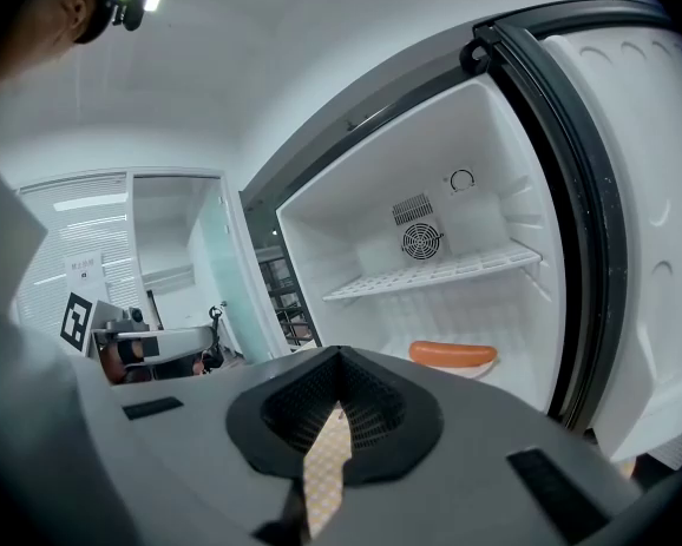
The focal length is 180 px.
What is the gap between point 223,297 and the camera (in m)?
2.06

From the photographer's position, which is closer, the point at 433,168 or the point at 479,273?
the point at 479,273

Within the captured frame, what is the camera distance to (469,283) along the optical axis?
33.3cm

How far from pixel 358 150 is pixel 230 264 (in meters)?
1.93

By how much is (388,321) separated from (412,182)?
351 millimetres

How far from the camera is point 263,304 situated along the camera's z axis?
65.31 inches

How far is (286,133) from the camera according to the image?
1170 millimetres

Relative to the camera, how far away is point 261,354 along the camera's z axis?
183.8cm

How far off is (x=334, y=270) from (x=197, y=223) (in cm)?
268.6

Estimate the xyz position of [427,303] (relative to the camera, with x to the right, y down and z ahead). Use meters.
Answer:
(0.207, 0.075, 0.400)

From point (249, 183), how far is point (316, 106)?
1.03m

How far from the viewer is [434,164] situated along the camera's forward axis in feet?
0.85

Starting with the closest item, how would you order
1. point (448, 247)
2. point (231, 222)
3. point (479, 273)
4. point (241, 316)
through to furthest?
point (479, 273), point (448, 247), point (231, 222), point (241, 316)

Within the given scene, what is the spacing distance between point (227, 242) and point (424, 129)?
6.485 ft

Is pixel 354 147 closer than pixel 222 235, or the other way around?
pixel 354 147

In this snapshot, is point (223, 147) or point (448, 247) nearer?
point (448, 247)

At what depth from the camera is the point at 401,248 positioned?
0.40 meters

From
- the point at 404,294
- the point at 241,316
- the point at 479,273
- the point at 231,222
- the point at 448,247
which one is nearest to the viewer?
the point at 479,273

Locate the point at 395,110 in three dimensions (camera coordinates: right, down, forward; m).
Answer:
(0.060, -0.177, 0.146)

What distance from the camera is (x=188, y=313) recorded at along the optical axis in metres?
2.43

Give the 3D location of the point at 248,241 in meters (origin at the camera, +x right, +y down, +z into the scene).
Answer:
(-0.932, -0.313, 1.663)

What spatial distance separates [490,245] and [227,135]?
2.69 m

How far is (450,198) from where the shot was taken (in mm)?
308
